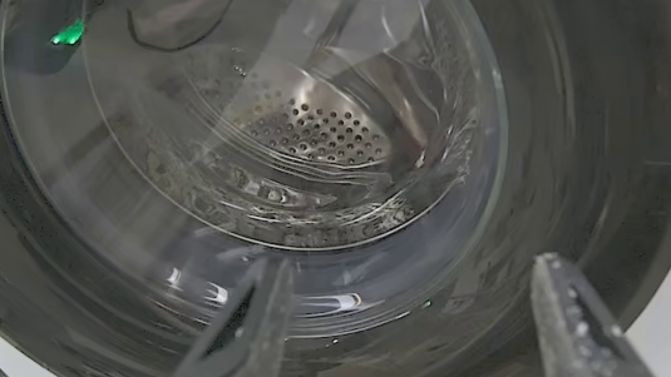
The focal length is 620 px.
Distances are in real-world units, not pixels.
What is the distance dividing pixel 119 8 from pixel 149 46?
28 mm

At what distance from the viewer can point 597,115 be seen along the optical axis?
0.990 feet

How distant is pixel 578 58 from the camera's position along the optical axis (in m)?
0.29

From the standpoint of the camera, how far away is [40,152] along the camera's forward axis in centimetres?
40.7

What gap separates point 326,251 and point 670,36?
263mm

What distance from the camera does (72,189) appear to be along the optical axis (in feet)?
1.38

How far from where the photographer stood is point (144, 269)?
0.44m

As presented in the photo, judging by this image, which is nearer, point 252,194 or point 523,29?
point 523,29

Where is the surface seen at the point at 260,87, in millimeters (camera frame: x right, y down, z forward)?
(-48, -64, 411)

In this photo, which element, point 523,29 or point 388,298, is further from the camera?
point 388,298

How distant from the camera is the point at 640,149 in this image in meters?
0.30

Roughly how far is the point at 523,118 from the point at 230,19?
0.18 meters

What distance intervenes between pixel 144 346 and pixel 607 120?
13.36 inches

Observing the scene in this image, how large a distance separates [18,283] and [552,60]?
14.37 inches

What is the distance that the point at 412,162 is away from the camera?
407mm

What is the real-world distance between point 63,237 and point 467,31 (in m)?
0.29

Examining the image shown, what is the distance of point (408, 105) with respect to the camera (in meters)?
0.39

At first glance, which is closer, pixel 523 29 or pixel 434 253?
pixel 523 29

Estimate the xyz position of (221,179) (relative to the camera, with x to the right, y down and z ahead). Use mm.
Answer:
(-79, -5, 446)

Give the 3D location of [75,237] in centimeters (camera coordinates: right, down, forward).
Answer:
(-17.1, 3.3, 42.7)

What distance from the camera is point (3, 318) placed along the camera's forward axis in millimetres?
440
